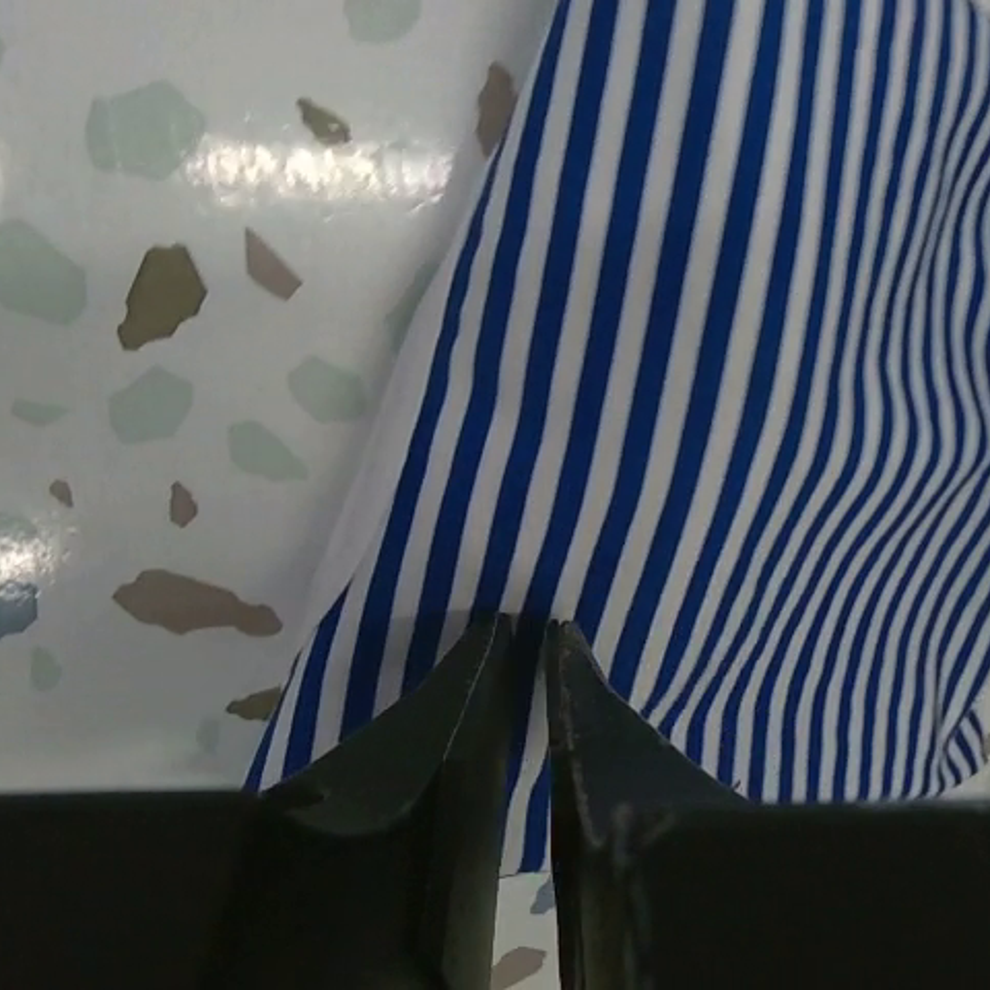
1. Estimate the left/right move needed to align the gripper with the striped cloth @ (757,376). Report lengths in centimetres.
Right 4.9 cm.
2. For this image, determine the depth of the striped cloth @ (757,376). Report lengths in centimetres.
17.7 cm.
